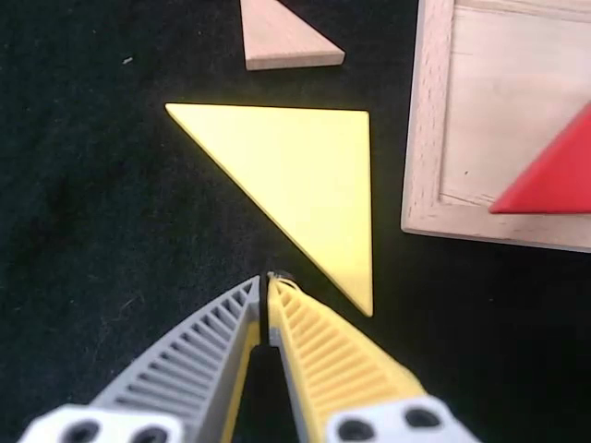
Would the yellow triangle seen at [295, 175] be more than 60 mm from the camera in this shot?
yes
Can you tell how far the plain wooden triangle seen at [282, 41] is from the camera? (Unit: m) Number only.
0.147
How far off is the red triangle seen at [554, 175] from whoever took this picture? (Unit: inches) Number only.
5.3
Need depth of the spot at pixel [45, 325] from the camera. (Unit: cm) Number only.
13.6
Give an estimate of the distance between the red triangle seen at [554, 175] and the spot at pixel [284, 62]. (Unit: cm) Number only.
9.6
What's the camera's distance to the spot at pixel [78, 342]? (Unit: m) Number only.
0.136
